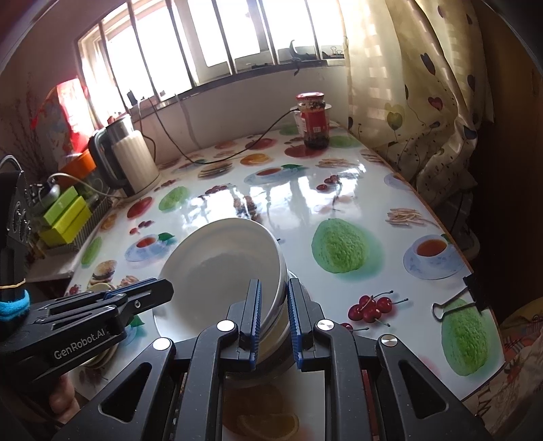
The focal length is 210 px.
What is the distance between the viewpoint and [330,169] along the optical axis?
39.1 centimetres

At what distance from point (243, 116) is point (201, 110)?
0.145m

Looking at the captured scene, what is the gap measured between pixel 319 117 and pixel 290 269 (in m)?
0.365

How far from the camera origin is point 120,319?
0.276 ft

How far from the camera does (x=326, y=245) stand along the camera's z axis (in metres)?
0.260

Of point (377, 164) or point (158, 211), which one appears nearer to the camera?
point (377, 164)

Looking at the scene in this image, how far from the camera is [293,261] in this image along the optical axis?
0.834ft

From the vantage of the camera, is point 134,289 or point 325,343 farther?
point 134,289

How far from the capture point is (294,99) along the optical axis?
584 millimetres

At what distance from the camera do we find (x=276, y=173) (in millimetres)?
420

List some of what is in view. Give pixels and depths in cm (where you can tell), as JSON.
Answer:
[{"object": "darker grey dish", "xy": [272, 360]}, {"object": "red-lidded jar", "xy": [314, 120], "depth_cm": 42.6}]

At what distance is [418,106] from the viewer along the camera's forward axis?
398 millimetres

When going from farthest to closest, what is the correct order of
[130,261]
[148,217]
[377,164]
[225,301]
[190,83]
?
1. [190,83]
2. [148,217]
3. [377,164]
4. [130,261]
5. [225,301]

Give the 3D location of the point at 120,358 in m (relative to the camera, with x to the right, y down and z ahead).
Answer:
(-0.204, 0.173, 0.186)

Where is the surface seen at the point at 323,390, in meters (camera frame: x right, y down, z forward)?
(0.046, 0.142, 0.141)

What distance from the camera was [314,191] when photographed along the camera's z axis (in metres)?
0.349

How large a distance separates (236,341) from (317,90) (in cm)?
72.0

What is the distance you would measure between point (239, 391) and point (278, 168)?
40.5 cm
